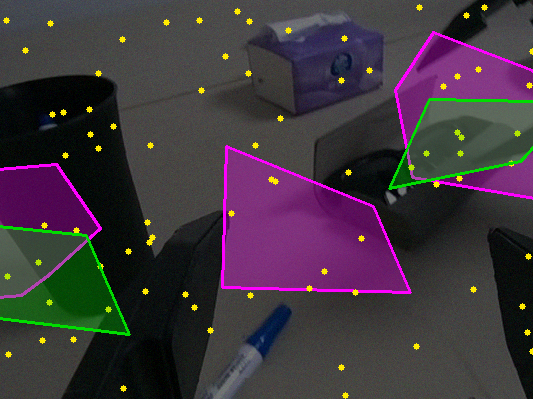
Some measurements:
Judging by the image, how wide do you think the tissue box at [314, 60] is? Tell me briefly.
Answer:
roughly 100 mm
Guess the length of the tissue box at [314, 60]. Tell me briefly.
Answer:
I'd put the tissue box at [314, 60] at 151 mm.
